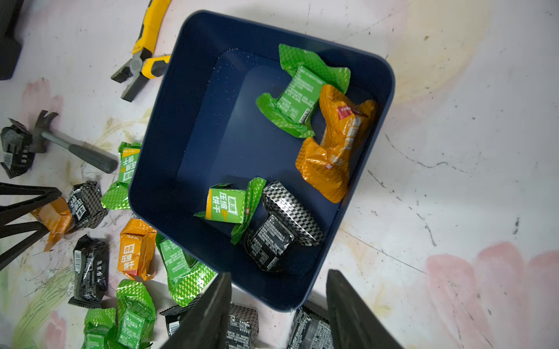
1. If this image were projected onto a thin screen and watched from in front of the screen, would the orange packet at column 323, row 161 appear to the right or left of the black packet at column 90, row 251?
right
2. Starting at the orange packet at column 323, row 161 and applying the offset to the black packet at column 90, row 251 twice, on which side of the black packet at column 90, row 251 do you land, left or right?
left
3. Using the usual image convention with the origin at the top-left corner, which has a smaller row index: the black packet at column 90, row 251 or the green packet at column 115, row 198?
the green packet
